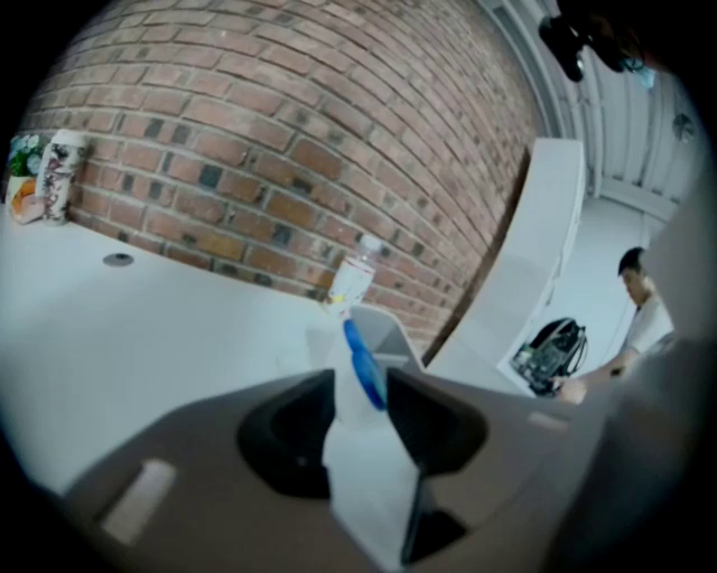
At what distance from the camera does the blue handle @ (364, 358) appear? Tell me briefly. It's roughly 103 millimetres from the lens.
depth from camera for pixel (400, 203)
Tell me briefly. The depth is 395 millimetres.
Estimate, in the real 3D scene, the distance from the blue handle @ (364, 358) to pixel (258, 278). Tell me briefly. Approximately 325 millimetres.
